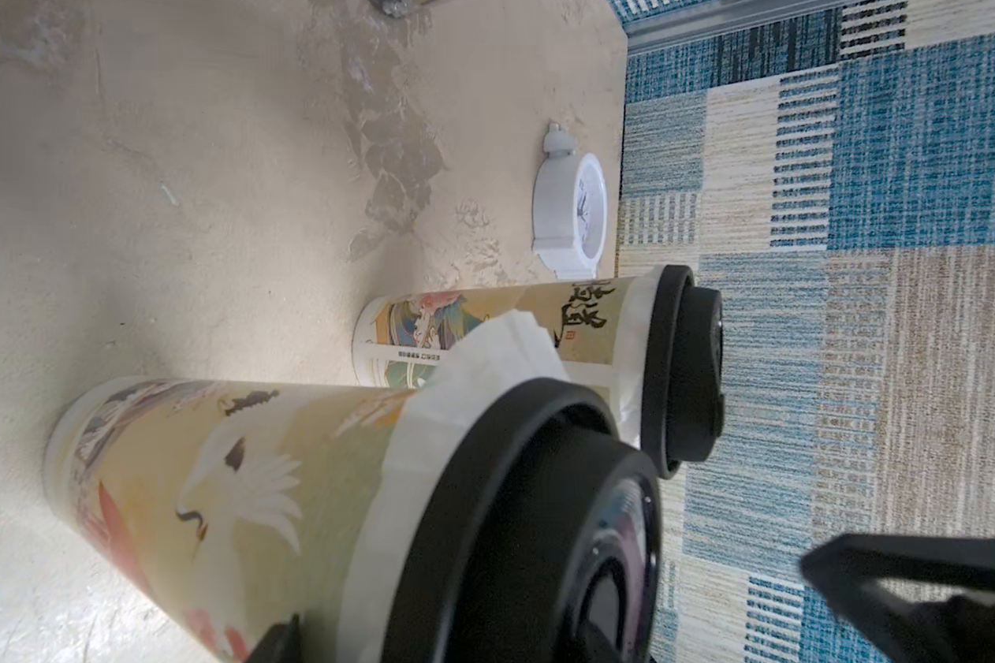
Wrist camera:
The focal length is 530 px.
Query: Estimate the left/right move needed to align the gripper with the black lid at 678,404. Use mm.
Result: Something like 104 mm to the right.
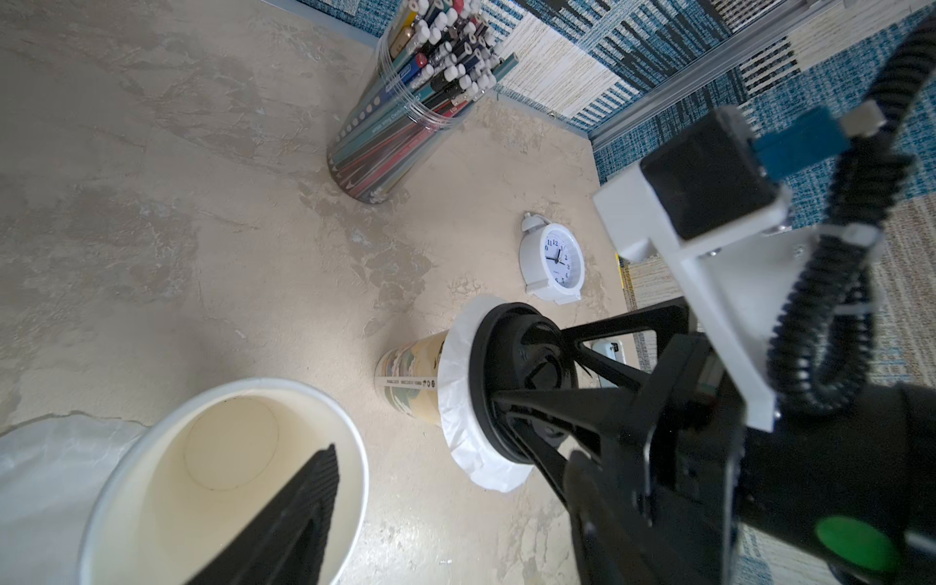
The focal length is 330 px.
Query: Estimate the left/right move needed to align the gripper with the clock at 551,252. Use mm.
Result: Something like 150 mm to the right.
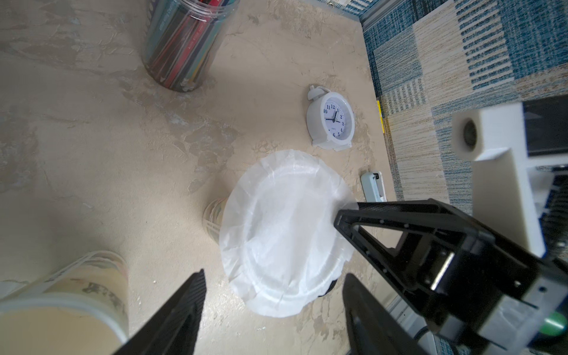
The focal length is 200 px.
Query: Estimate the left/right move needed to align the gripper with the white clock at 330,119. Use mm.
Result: Something like 116 mm to the right.
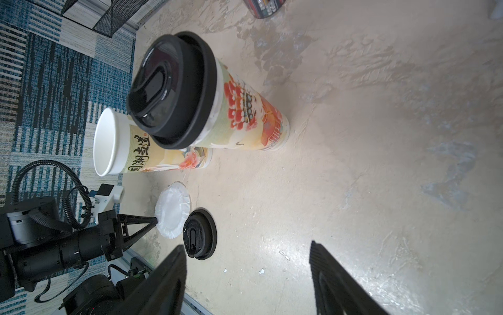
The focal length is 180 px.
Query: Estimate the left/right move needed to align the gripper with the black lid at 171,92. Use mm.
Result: Something like 55 mm to the left.
